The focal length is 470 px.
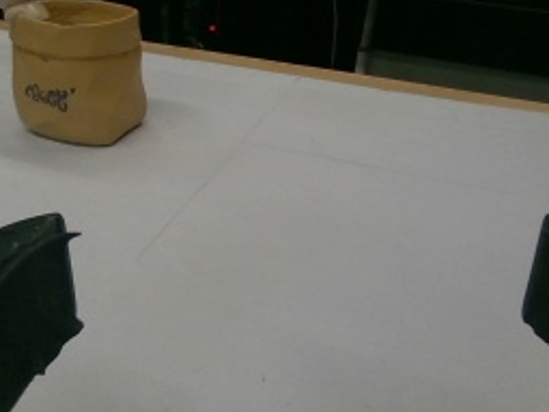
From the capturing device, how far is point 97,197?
9.97 inches

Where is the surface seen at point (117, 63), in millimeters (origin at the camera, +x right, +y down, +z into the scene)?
(-96, -86, 284)

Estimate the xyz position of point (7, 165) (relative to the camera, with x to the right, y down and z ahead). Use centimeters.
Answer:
(-16.1, -2.5, 27.6)

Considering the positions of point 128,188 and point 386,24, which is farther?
point 386,24

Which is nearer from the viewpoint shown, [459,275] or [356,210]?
[459,275]

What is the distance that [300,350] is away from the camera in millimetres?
176

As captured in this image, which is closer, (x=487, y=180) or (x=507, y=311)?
(x=507, y=311)

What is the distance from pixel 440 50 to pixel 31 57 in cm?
157.1

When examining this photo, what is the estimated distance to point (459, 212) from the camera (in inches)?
10.37

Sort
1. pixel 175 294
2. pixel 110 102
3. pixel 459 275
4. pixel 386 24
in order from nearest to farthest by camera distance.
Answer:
pixel 175 294 < pixel 459 275 < pixel 110 102 < pixel 386 24

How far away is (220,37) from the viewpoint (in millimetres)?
2050

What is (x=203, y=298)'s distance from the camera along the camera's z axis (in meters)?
0.195

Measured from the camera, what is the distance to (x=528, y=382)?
0.171 m

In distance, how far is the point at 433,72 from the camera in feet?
5.415

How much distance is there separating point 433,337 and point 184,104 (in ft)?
0.859

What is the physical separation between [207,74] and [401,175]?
224 mm

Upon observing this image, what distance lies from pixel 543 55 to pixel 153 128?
5.114 ft

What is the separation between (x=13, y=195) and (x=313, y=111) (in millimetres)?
221

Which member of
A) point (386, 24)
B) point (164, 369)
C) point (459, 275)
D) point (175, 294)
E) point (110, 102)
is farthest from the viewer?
point (386, 24)

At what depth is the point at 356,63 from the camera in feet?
5.563

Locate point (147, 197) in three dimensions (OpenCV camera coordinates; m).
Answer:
(-0.070, -0.005, 0.256)

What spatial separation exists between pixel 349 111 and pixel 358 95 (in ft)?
0.128

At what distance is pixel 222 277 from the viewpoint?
0.207 metres
